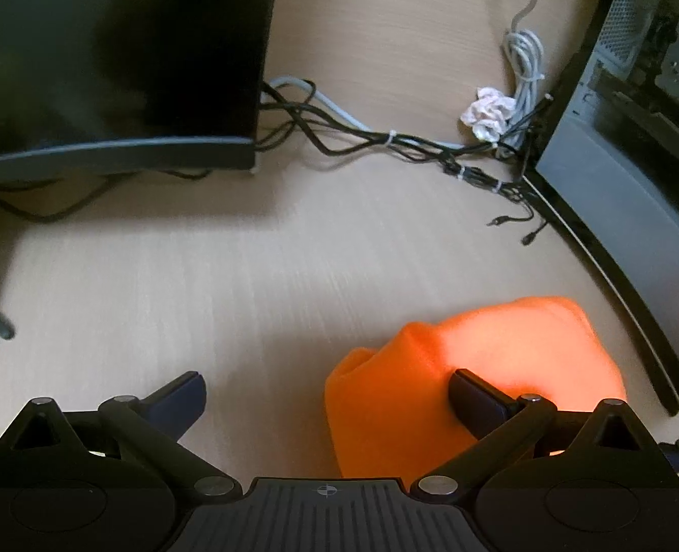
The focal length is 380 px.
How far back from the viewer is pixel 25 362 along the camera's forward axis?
16.6 centimetres

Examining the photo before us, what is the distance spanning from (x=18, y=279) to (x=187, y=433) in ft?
0.538

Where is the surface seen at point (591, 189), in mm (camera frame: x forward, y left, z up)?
(350, -275, 97)

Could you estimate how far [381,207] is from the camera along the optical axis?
0.339 metres

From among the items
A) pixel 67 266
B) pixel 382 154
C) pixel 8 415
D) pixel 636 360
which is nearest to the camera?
pixel 8 415

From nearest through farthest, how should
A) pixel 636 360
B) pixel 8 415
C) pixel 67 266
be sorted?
pixel 8 415 < pixel 67 266 < pixel 636 360

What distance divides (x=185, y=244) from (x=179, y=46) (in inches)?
5.87

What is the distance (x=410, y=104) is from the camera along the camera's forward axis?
415 millimetres

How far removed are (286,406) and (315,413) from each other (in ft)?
0.053

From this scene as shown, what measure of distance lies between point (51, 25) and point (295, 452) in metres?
0.235

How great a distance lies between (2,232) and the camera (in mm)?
215

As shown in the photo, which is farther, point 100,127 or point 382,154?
point 382,154

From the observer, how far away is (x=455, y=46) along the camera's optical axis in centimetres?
37.0

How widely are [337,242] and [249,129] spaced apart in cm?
13.5

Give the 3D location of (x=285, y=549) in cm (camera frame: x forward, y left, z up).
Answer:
(4.4, 0.7, -3.8)

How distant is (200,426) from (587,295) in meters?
0.369

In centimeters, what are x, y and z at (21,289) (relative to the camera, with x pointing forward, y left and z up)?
(19.4, 21.1, -0.6)

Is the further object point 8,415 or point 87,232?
point 87,232

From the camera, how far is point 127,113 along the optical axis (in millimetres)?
147

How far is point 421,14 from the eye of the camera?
33.4 cm

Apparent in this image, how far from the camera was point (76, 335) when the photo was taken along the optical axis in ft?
0.619

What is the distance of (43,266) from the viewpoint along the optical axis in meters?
0.210

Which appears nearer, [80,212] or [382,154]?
[80,212]
